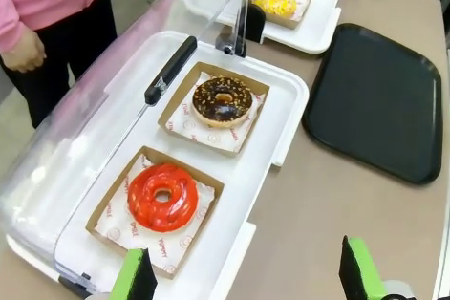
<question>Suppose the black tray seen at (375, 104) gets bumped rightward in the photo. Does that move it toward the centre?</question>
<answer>No</answer>
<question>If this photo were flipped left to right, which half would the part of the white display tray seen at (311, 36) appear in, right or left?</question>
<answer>Left</answer>
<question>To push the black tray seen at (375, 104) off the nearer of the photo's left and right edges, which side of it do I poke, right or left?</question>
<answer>Left</answer>
